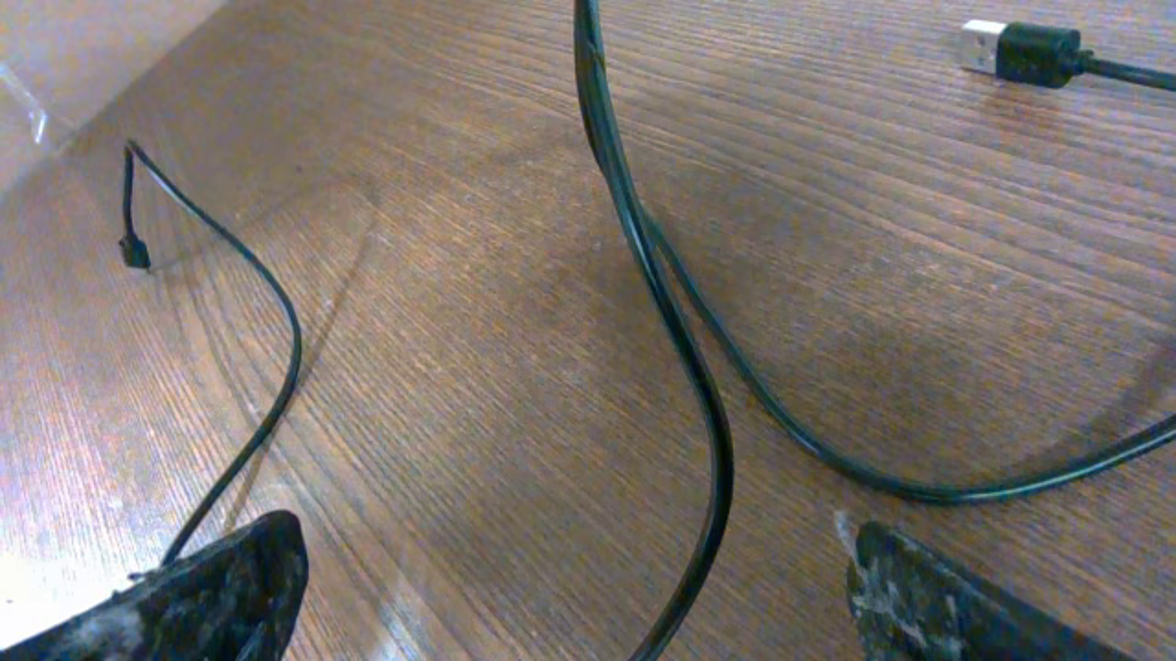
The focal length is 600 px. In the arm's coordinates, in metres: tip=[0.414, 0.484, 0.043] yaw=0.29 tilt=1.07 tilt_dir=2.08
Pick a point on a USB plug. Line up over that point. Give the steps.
USB plug: at (1020, 50)
Where the gripper would land: (662, 599)
Gap right in the image ~ 0.114 m
Gap up in the image ~ 0.129 m
Image right, in the arm's axes = (cos(yaw), sin(yaw)) = (cos(0.29), sin(0.29)) = (0.958, 0.286)
Image up, in the arm's axes = (-sin(yaw), cos(yaw)) = (-0.286, 0.958)
Move = gap right * image right + gap up * image up = 0.114 * (0.958, 0.286) + 0.129 * (-0.286, 0.958) = (0.072, 0.156) m
New position = tip + move = (0.414, 0.484) + (0.072, 0.156) = (0.486, 0.640) m
Distance to move = sqrt(0.072**2 + 0.156**2) = 0.172 m
Lined up already (within 0.02 m)? 0.172 >= 0.02, so no
